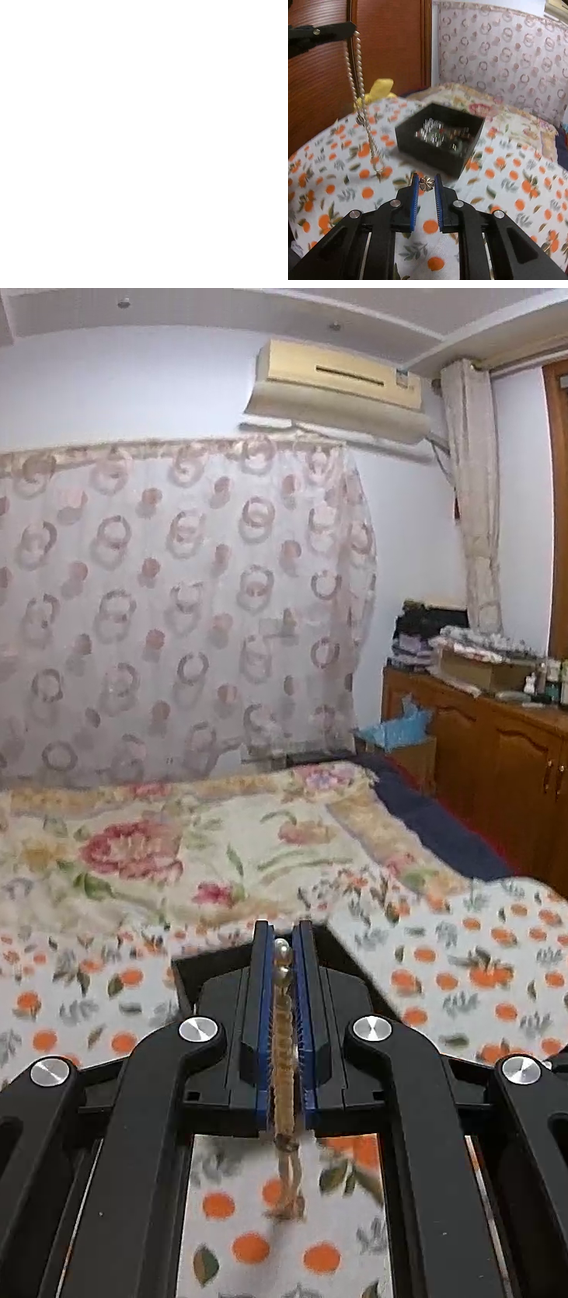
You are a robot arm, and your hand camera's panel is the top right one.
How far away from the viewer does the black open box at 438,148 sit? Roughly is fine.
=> 19 cm
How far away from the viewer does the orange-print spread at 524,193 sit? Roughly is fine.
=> 18 cm
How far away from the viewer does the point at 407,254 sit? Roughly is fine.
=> 12 cm
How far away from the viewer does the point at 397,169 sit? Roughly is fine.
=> 23 cm
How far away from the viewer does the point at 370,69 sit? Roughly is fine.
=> 76 cm
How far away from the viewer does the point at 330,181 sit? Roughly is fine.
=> 20 cm
